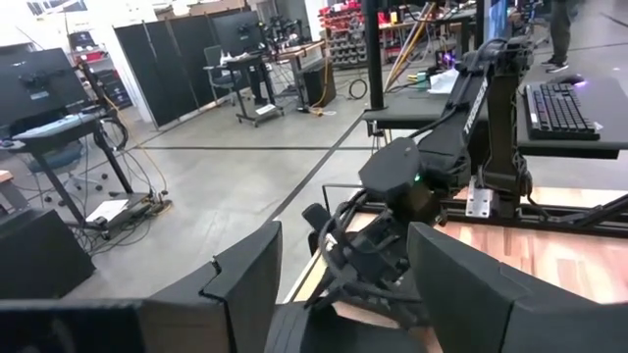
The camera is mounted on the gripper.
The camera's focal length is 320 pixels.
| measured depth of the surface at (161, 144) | 479 centimeters |
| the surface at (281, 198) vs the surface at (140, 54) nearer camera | the surface at (281, 198) |
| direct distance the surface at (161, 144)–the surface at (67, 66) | 231 centimeters |
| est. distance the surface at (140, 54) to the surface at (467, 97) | 559 centimeters |
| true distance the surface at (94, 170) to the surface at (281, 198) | 252 centimeters |
